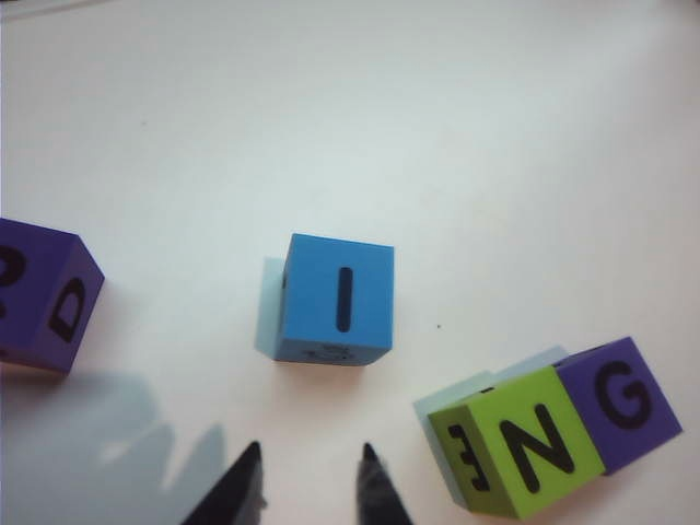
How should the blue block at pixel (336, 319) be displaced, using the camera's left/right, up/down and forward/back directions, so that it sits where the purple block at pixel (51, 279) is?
Left 4.4 inches, up 0.7 inches, back 0.9 inches

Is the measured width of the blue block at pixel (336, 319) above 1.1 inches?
Yep

